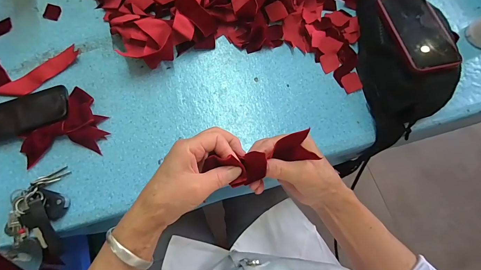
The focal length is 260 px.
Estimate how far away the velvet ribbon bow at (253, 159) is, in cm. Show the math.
Edge pixels: (200, 171), (301, 144)
Actual size: about 12.6 cm
Size in the image = sqrt((301 - 200)^2 + (171 - 144)^2) = 105 px
Distance = focal length * actual size / size in the image = 260 * 12.6 / 105 = 31.2 cm
